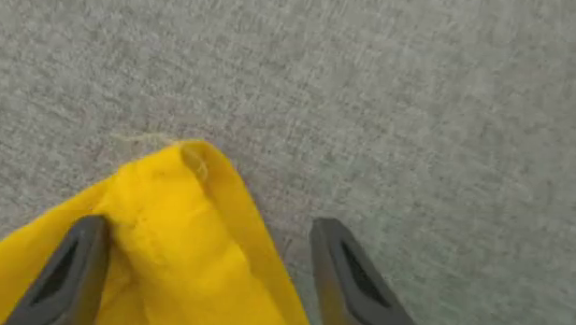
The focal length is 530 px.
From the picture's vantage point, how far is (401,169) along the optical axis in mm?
99

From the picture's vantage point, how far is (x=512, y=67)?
0.11 meters

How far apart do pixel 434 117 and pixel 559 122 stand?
2.4 cm

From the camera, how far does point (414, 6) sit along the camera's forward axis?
0.11m

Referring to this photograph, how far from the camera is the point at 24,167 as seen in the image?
0.09 metres

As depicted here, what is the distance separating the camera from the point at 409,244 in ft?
0.31

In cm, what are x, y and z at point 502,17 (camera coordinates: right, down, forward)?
(4.1, -2.8, 11.1)

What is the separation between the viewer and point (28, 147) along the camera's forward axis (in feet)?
0.29

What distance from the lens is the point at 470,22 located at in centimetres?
11.0

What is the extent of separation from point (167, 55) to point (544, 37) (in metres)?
0.07

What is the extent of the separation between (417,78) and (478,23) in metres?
0.02

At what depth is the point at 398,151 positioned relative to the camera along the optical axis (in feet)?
0.33

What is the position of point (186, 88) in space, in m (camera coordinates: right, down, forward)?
(-0.019, -0.014, 0.097)

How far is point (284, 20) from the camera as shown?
104mm

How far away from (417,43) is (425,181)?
1.06 inches

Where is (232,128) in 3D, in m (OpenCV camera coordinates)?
(-0.010, -0.006, 0.096)

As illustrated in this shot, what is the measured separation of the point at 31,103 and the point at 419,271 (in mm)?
75

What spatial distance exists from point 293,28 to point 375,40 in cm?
1.6
